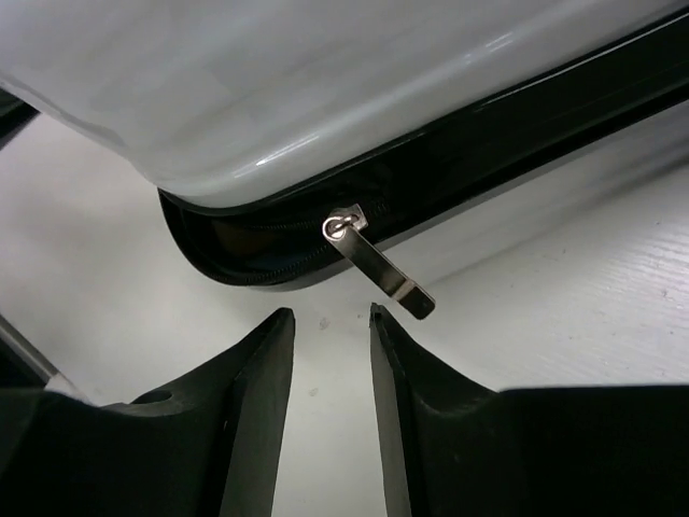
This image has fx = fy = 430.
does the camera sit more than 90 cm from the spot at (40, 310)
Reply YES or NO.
NO

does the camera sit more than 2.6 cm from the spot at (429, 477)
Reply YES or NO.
YES

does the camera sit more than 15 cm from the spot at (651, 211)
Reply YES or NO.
YES

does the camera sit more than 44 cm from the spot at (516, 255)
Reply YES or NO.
NO

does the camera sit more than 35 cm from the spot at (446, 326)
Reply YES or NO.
NO

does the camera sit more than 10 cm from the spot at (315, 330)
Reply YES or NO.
YES

